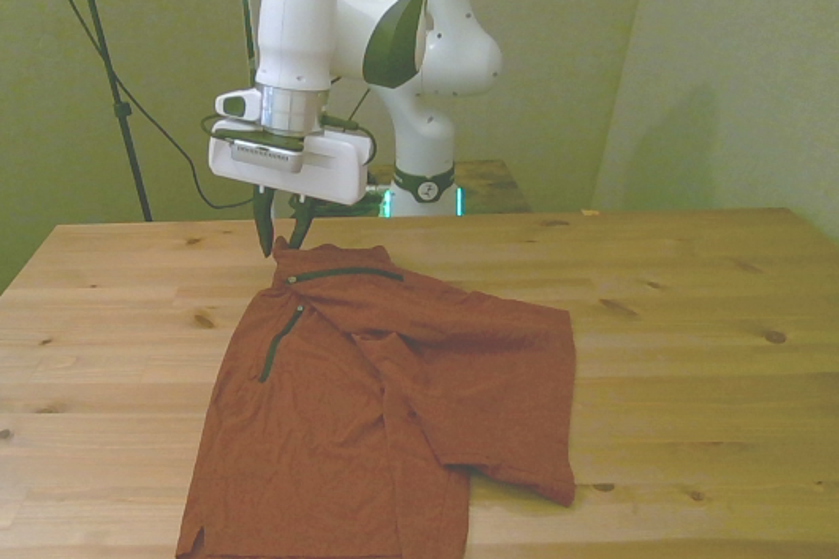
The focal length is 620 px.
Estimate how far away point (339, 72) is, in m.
0.751
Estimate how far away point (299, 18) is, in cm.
64.6
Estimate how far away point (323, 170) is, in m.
0.726
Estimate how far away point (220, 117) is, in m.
0.737
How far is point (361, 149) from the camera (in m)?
0.715
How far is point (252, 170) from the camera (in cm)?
75.8
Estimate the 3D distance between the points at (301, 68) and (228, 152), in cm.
14.9
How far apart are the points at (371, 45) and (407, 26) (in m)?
0.046
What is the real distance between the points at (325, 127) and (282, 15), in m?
0.133
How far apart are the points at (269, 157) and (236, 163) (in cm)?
4.7
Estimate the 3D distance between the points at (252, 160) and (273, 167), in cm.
2.8
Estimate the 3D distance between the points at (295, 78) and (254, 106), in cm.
6.0
